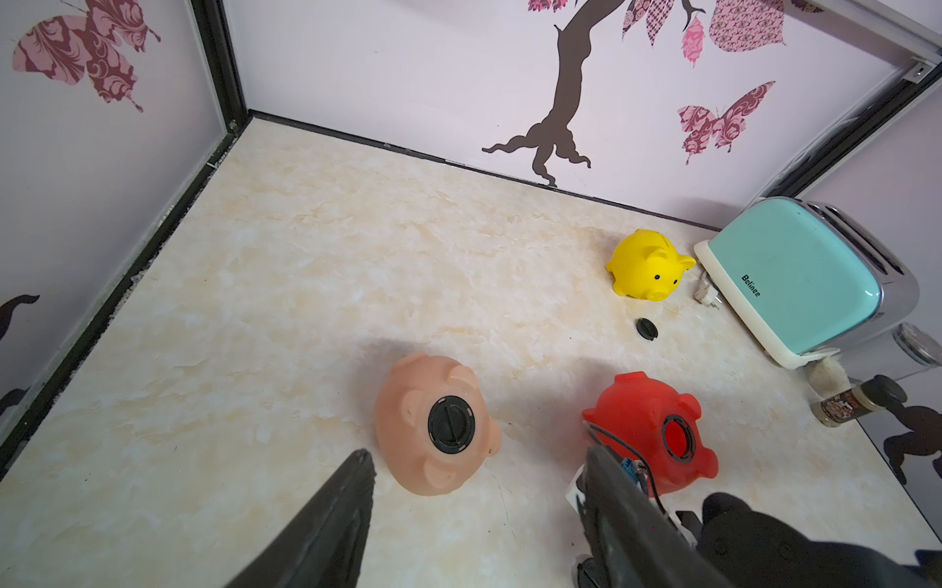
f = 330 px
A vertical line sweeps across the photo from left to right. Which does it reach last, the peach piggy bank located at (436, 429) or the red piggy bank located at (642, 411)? The red piggy bank.
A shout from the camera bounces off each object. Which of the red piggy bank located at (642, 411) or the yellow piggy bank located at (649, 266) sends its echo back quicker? The red piggy bank.
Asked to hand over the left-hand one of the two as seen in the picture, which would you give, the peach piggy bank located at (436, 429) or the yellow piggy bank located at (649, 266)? The peach piggy bank.
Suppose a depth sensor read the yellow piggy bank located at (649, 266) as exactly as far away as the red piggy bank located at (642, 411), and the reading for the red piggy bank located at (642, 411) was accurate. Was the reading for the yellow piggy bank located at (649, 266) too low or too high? Too low.
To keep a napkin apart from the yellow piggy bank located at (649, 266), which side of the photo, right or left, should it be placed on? Left.
